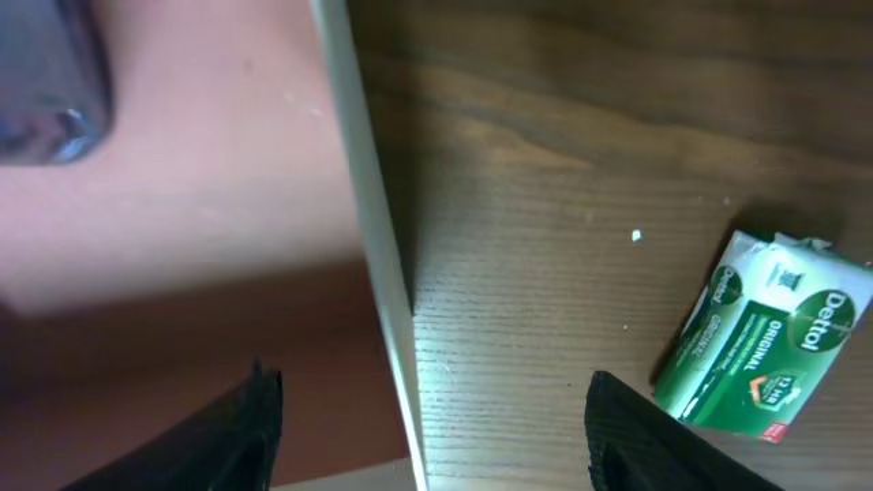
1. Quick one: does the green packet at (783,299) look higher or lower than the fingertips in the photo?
In the photo, the green packet at (783,299) appears higher than the fingertips.
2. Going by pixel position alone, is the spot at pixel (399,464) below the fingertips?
Yes.
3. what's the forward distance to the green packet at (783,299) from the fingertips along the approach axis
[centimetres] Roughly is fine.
The green packet at (783,299) is 8 centimetres ahead.
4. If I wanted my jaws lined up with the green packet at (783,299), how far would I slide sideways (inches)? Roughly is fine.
Best guess: 5 inches right.
